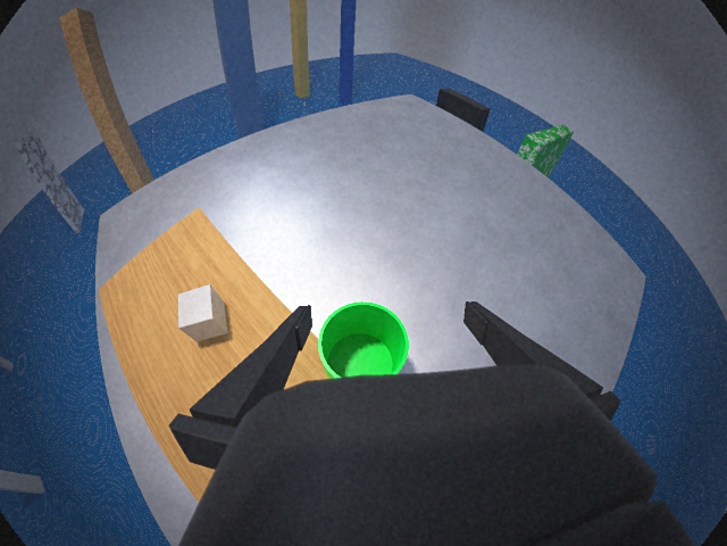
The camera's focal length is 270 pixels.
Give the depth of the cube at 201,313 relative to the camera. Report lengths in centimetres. about 25.8 centimetres
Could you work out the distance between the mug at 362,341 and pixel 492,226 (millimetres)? about 296 millimetres
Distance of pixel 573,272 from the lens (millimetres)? about 379 millimetres
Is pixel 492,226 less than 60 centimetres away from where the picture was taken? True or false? true
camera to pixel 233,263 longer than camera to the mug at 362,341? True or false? true
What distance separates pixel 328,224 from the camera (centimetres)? about 39.9 centimetres
